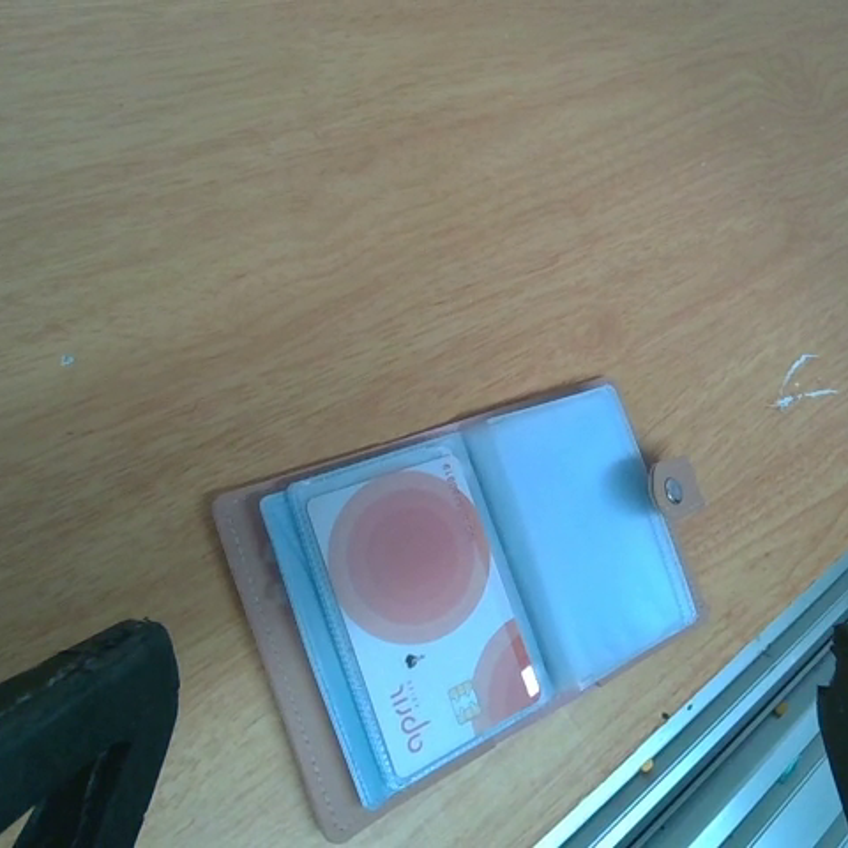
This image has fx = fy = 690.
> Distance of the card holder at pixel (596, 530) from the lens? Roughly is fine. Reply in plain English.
From where the picture was taken, the card holder at pixel (596, 530) is about 25 cm away.
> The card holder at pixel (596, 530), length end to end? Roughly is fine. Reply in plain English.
Taking its longest dimension, the card holder at pixel (596, 530) measures about 15 cm.
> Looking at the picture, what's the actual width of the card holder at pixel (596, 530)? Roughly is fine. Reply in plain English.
The real width of the card holder at pixel (596, 530) is roughly 10 cm.
